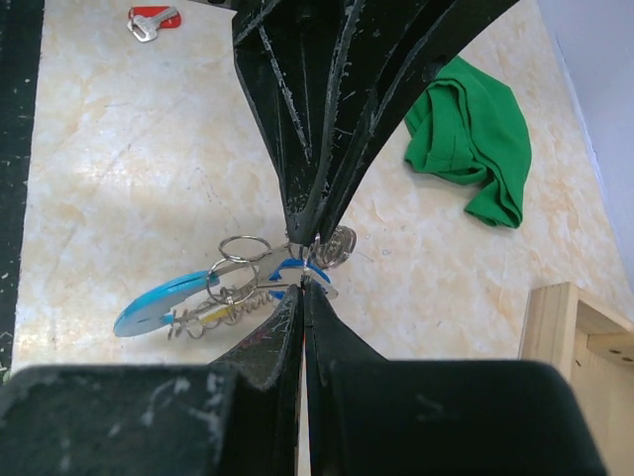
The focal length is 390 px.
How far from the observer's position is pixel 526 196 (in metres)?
0.505

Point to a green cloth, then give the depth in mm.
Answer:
(475, 139), 439 mm

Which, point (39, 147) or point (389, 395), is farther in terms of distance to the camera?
point (39, 147)

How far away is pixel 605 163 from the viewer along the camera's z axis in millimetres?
577

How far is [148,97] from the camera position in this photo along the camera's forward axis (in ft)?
1.149

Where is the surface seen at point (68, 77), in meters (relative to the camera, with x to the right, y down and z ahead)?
(-0.212, -0.140, 0.329)

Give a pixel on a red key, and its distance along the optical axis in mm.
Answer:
(154, 20), 367 mm

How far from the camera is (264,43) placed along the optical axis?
12.8cm

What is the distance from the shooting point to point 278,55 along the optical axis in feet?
0.423

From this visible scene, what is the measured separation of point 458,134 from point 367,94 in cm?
34.2

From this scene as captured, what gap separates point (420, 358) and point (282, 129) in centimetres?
31.7

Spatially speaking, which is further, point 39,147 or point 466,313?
point 466,313

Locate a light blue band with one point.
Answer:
(159, 302)

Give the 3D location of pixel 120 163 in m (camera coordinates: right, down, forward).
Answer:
(-0.165, -0.066, 0.324)

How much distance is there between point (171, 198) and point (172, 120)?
7.7cm

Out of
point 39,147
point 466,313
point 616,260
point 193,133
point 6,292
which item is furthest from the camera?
point 616,260

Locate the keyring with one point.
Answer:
[239, 273]

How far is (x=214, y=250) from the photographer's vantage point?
1.092 ft

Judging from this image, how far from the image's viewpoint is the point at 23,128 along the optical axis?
314 millimetres

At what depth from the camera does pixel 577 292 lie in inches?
16.18

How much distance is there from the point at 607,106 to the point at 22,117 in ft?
2.408
